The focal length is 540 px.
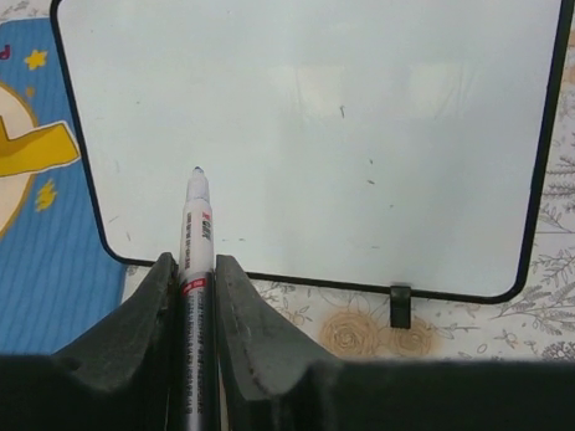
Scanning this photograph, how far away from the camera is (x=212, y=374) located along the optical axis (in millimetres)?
104

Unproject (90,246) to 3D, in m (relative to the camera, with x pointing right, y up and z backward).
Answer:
(-0.169, -0.027, -0.441)

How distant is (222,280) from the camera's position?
0.12 metres

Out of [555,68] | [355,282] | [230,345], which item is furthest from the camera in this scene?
[355,282]

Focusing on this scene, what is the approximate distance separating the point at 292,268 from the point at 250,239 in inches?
1.44

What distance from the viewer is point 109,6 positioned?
32.2 cm

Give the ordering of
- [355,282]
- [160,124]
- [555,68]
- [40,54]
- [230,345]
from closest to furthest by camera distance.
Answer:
[230,345] → [555,68] → [160,124] → [355,282] → [40,54]

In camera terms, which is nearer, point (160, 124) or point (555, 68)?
point (555, 68)

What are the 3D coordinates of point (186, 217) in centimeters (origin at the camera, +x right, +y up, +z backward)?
(-3.2, -0.1, -16.8)

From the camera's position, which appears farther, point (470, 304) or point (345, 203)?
point (470, 304)

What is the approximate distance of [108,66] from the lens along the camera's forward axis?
13.50 inches

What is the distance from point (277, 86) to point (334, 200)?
8.3 cm

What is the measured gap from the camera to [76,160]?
1.614 ft

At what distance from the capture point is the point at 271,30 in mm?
311

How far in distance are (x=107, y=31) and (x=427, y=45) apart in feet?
0.64

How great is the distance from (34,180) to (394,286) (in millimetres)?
343

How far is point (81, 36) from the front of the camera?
0.34m

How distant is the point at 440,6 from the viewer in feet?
0.95

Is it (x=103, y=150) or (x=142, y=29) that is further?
(x=103, y=150)

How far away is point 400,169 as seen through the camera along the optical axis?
336 mm

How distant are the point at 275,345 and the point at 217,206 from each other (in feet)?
0.97

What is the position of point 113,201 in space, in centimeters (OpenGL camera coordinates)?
(-13.3, 1.0, -39.6)

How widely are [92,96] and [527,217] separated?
0.28 meters
